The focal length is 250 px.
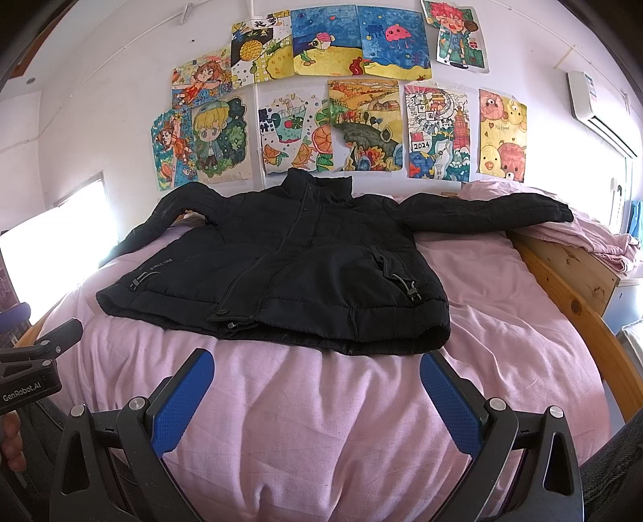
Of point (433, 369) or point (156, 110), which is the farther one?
point (156, 110)

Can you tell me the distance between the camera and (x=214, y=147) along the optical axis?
821mm

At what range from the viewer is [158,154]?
2.766 feet

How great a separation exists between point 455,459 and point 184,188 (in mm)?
740

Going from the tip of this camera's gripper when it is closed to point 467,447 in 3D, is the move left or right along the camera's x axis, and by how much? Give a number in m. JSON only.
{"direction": "right", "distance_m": 0.050}

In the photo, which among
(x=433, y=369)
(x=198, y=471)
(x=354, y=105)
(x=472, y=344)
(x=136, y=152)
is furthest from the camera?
(x=136, y=152)

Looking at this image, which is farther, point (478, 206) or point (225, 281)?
point (478, 206)

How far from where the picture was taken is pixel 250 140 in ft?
2.636

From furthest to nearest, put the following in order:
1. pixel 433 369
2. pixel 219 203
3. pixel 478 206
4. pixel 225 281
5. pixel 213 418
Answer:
pixel 219 203 > pixel 478 206 > pixel 225 281 > pixel 213 418 > pixel 433 369

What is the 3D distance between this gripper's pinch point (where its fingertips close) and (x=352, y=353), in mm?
118

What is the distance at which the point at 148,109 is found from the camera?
0.725 meters

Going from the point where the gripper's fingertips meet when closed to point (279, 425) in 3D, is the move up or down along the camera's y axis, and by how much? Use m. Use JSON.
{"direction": "down", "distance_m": 0.082}

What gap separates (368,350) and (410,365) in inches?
1.76

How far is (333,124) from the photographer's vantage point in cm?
75.2

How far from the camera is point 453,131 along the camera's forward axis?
693 mm

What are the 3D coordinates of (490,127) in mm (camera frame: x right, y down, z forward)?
(669, -594, 646)

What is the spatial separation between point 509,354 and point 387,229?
409mm

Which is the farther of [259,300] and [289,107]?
[289,107]

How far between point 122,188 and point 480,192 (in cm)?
160.2

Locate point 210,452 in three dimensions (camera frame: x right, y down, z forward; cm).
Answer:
(-8.7, 13.9, 14.7)

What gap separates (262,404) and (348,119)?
0.880 metres

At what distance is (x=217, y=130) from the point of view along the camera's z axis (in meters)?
0.786

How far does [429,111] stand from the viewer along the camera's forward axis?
0.673m

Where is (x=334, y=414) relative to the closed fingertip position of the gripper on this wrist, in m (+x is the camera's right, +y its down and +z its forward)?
(0.012, 0.074, 0.050)

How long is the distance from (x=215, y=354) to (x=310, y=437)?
0.412ft

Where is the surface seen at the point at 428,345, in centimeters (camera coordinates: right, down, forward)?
(11.2, 6.7, 22.6)

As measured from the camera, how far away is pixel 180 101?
709 mm
